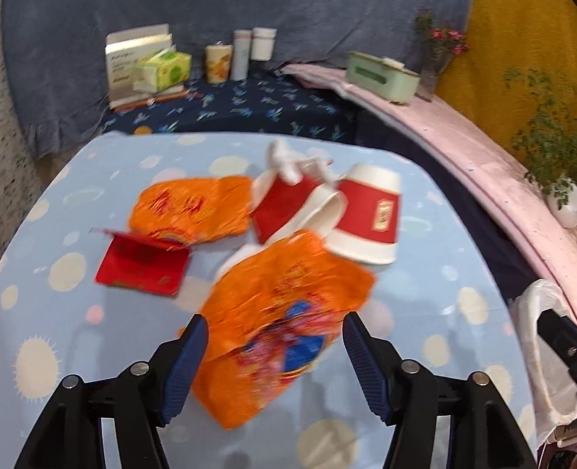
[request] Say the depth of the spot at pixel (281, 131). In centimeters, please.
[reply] Approx. 64.2 cm.
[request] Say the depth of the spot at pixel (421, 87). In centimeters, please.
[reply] Approx. 89.6 cm.
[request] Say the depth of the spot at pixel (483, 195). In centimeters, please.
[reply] Approx. 40.4 cm.
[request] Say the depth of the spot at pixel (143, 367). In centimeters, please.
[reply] Approx. 6.5 cm.
